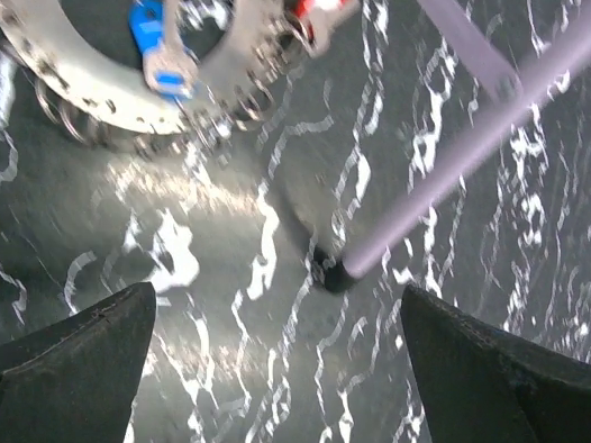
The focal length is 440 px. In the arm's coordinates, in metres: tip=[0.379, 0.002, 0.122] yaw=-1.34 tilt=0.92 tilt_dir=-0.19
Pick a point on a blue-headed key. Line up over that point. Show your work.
Blue-headed key: pixel (170, 66)
Where the gripper would land: (190, 265)
Offset right in the image: about -0.014 m
Offset up in the image: about 0.099 m
Image right, in the arm's axes = (cos(yaw), sin(yaw)) = (cos(-1.34), sin(-1.34)) = (0.229, -0.973)
Image up, in the arm's axes = (-sin(yaw), cos(yaw)) = (0.973, 0.229)
Move = offset right * image right + offset up * image up = -0.014 * (0.229, -0.973) + 0.099 * (0.973, 0.229) = (0.093, 0.036) m
Target = tip + move = (0.379, 0.002) + (0.093, 0.036) = (0.472, 0.038) m
Distance to move = sqrt(0.093^2 + 0.036^2) = 0.100 m
Already lined up (within 0.02 m)? 0.100 >= 0.02, so no
